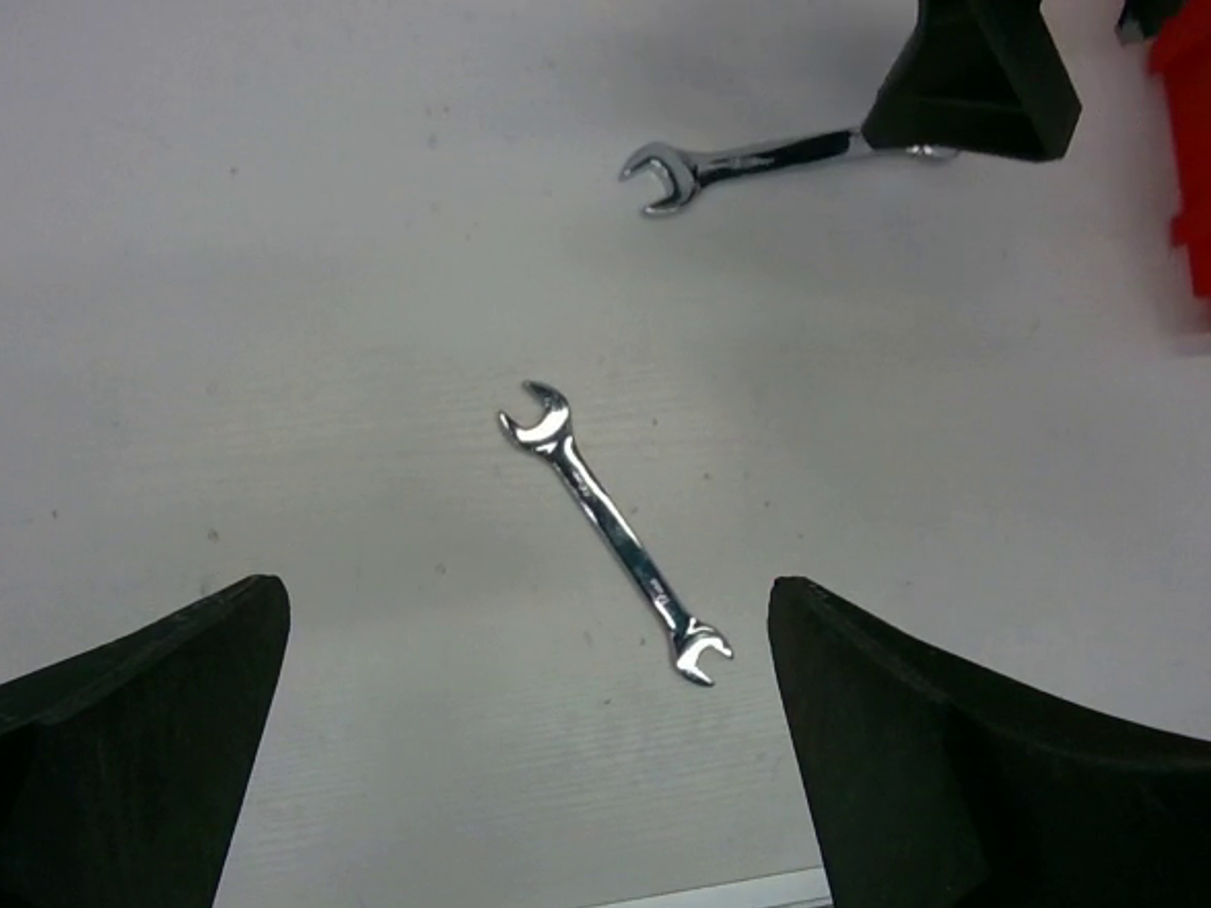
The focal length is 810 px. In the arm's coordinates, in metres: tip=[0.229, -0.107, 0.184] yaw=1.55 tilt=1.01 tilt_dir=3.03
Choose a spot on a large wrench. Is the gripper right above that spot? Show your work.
Large wrench: pixel (548, 441)
Going straight down, the gripper lands at: (484, 598)
Error right in the image ≈ 0.027 m
Error up in the image ≈ 0.066 m
Image right, in the arm's axes = (cos(yaw), sin(yaw)) = (cos(1.55), sin(1.55)) = (0.021, 1.000)
Image up, in the arm's axes = (-sin(yaw), cos(yaw)) = (-1.000, 0.021)
Move = error right × image right + error up × image up = 0.027 × (0.021, 1.000) + 0.066 × (-1.000, 0.021) = (-0.065, 0.028) m
New position = tip + move = (0.229, -0.107) + (-0.065, 0.028) = (0.164, -0.079) m
Length of the move = √((-0.065)² + 0.028²) = 0.071 m
Lined up (within 0.02 m)? 0.071 ≥ 0.02, so no
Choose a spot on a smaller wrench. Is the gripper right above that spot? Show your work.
Smaller wrench: pixel (686, 173)
Going straight down, the gripper lands at: (484, 598)
Error right in the image ≈ 0.089 m
Error up in the image ≈ 0.188 m
Image right, in the arm's axes = (cos(yaw), sin(yaw)) = (cos(1.55), sin(1.55)) = (0.021, 1.000)
Image up, in the arm's axes = (-sin(yaw), cos(yaw)) = (-1.000, 0.021)
Move = error right × image right + error up × image up = 0.089 × (0.021, 1.000) + 0.188 × (-1.000, 0.021) = (-0.186, 0.093) m
New position = tip + move = (0.229, -0.107) + (-0.186, 0.093) = (0.043, -0.014) m
Length of the move = √((-0.186)² + 0.093²) = 0.208 m
Lined up (within 0.02 m)? 0.208 ≥ 0.02, so no
